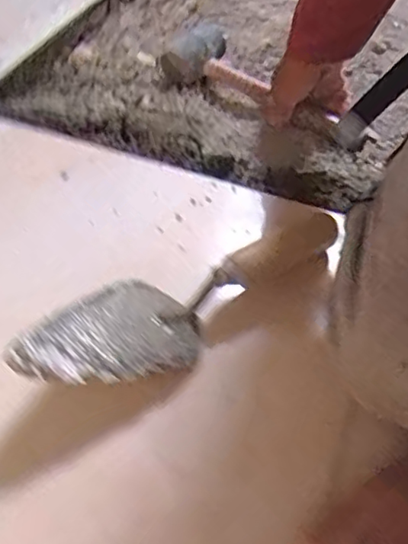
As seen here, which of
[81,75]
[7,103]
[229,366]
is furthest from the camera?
[81,75]

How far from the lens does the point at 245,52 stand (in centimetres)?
95.5

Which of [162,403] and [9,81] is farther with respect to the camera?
[9,81]

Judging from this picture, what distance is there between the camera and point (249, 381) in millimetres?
445

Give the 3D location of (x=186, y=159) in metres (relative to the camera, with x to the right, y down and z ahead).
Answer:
(-0.021, -0.130, 0.687)

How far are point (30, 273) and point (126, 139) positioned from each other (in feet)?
0.834

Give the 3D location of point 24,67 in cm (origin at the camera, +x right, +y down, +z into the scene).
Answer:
(-24.5, -27.7, 80.2)

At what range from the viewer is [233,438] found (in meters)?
0.414

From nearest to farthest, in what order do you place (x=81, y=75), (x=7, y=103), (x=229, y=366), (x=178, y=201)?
(x=229, y=366) < (x=178, y=201) < (x=7, y=103) < (x=81, y=75)

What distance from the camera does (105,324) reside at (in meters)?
0.431

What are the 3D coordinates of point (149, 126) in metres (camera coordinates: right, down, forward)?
(-0.068, -0.180, 0.740)

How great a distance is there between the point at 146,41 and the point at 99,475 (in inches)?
29.87

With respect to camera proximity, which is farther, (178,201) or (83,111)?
(83,111)

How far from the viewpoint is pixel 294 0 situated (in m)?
1.101

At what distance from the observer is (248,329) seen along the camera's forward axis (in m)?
0.476

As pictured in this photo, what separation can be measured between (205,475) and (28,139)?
44.7 cm

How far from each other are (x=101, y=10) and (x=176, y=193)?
0.511 meters

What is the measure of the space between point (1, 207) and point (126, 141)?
7.49 inches

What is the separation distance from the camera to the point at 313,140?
773 millimetres

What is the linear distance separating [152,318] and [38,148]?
0.977ft

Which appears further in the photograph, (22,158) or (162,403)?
(22,158)

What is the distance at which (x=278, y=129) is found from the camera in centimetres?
79.2

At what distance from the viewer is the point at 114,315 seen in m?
0.439
